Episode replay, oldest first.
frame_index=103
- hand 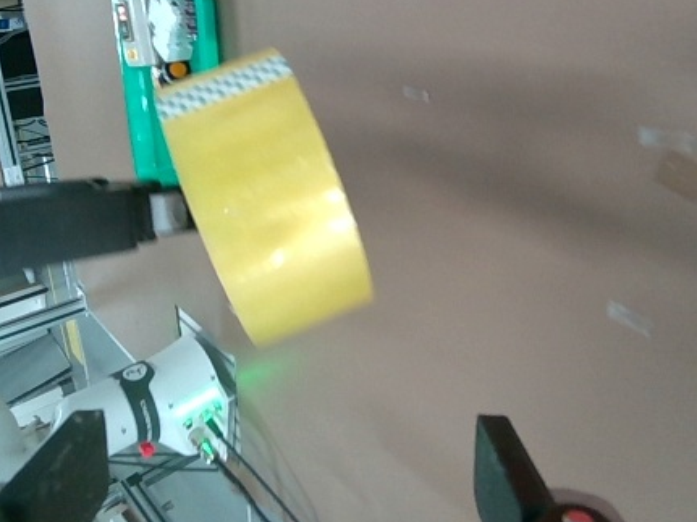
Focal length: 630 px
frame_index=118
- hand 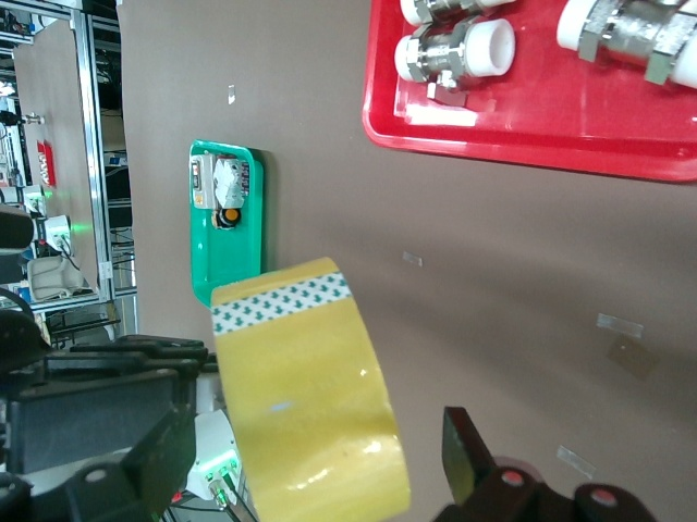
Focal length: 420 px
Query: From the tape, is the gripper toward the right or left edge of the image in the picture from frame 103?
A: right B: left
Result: A
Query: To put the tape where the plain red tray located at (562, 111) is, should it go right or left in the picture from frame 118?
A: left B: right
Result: B
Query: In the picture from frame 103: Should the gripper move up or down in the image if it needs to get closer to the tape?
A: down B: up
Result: B
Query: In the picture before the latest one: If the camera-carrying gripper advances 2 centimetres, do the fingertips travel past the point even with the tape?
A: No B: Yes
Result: A
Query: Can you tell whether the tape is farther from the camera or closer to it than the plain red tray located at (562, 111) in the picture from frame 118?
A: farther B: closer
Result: B
